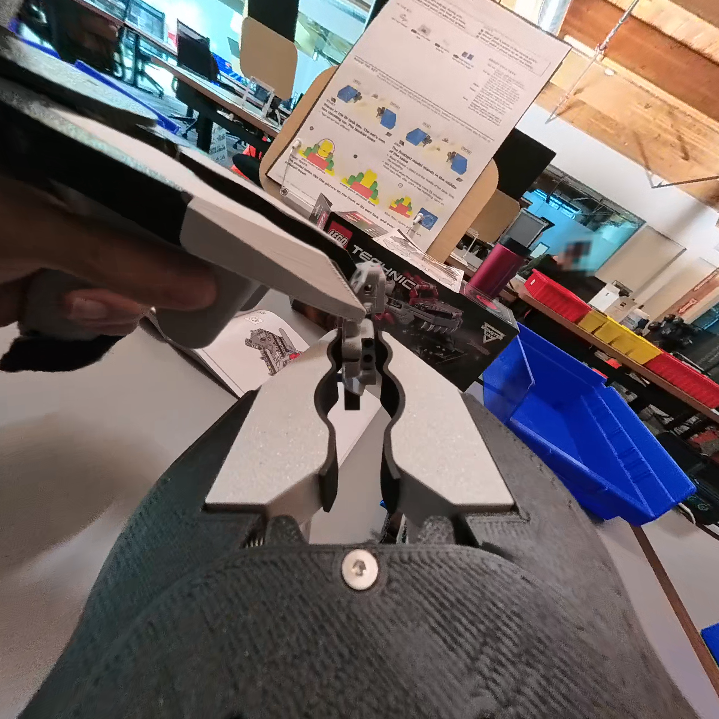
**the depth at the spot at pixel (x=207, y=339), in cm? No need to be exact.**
Roughly 12cm

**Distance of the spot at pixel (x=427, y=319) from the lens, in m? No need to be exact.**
Roughly 0.37m

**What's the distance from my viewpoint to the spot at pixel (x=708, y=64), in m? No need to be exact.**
Roughly 3.49m

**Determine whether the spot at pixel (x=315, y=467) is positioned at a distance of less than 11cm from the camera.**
Yes

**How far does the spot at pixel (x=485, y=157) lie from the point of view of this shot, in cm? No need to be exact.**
Roughly 46cm

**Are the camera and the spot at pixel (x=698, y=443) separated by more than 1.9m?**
Yes

